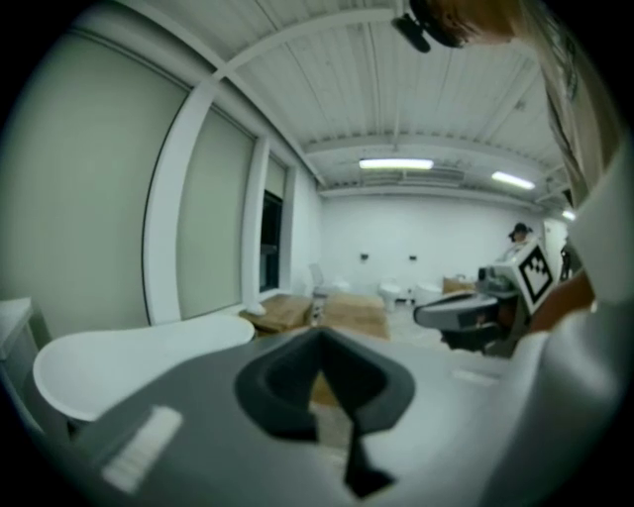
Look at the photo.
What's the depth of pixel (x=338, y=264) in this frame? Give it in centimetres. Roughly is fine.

351

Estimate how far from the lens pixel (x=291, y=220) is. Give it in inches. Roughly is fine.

91

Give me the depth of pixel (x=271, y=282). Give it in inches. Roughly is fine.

95

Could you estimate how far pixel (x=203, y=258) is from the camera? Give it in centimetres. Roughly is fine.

118

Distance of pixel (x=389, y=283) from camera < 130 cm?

no

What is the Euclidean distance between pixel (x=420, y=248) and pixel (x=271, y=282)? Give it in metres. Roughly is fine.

3.15

